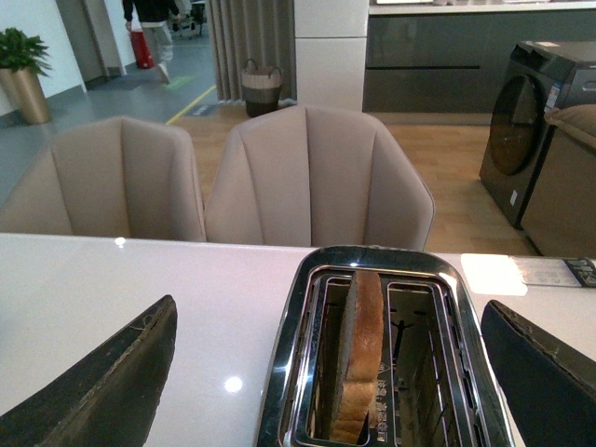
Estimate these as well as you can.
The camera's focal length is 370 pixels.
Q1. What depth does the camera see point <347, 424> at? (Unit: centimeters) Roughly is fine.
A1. 23 cm

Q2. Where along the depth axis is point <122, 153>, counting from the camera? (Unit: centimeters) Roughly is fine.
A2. 83 cm

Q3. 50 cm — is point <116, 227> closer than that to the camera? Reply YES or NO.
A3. NO

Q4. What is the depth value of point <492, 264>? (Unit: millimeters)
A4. 645 mm

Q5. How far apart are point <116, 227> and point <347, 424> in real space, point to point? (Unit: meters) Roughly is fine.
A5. 0.80 m

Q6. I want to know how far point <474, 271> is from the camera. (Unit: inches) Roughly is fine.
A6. 25 in

